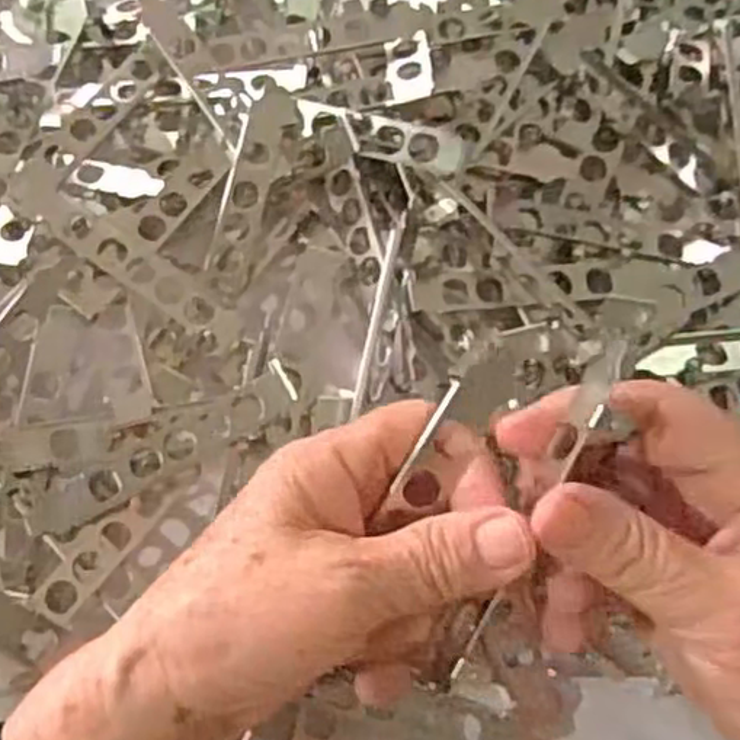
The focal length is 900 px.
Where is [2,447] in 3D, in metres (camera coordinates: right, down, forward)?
(-0.154, 0.032, 0.355)

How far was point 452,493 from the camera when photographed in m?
0.31

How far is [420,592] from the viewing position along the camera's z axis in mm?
277

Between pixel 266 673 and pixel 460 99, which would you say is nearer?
pixel 266 673

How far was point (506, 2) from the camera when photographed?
46.7 centimetres

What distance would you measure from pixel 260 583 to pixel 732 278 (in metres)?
0.27

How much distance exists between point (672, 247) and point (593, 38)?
0.11 m

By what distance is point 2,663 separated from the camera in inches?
12.60

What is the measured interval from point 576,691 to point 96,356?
23.8 centimetres

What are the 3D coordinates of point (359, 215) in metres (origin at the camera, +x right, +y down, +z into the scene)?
(-0.007, -0.072, 0.423)

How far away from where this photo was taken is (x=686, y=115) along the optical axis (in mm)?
465

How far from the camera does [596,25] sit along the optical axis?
1.521ft

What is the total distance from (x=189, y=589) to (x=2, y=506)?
0.12 meters

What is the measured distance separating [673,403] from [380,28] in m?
0.23

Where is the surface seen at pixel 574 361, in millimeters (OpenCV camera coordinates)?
(82, -4, 400)

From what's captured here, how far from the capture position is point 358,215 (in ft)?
1.39

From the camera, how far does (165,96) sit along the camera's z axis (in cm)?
42.8

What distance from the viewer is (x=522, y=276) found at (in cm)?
41.0

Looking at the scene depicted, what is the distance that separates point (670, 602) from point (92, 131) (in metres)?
0.31
